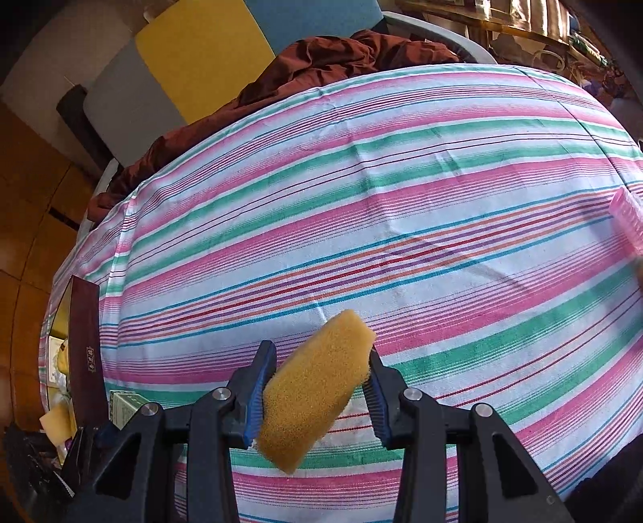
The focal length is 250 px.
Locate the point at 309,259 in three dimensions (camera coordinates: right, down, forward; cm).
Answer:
(-0.5, -1.5, 17.1)

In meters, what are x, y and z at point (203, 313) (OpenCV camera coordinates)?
(-0.092, 0.027, 0.185)

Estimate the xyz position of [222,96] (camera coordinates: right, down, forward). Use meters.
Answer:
(-0.311, -0.607, 0.604)

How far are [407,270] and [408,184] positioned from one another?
69 millimetres

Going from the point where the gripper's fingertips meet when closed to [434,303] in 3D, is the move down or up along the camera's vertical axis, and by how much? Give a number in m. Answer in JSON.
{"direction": "up", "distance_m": 0.023}

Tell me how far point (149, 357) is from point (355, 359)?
200 mm

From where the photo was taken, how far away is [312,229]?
18.0cm

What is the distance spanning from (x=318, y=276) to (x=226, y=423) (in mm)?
115

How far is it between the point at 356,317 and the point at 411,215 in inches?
3.51

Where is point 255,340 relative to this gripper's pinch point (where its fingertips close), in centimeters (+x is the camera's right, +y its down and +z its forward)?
(-4.3, 0.4, 3.4)

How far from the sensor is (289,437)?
84 millimetres

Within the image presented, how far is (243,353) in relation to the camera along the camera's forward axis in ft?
0.531

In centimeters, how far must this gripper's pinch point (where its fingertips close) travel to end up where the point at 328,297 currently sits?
3.9

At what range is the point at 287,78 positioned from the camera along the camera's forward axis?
0.320 m

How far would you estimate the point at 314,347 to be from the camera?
10.7 cm

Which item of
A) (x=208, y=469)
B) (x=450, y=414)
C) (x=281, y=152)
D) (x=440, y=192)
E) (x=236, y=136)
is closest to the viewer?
(x=208, y=469)

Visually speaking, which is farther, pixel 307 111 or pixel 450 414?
pixel 307 111

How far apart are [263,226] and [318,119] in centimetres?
14.1

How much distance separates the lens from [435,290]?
137mm

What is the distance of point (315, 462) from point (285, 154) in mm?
257

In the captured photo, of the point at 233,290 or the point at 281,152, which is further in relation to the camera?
the point at 281,152

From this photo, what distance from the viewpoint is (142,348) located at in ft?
0.642

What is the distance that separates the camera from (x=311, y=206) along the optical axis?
7.40 inches

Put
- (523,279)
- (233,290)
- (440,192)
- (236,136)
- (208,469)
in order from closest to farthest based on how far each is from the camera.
(208,469)
(523,279)
(440,192)
(233,290)
(236,136)

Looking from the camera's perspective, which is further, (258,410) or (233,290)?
(233,290)

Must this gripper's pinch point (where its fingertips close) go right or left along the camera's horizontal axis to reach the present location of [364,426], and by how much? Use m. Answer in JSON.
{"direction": "right", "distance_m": 0.026}

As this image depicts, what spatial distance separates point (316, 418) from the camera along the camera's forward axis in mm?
89
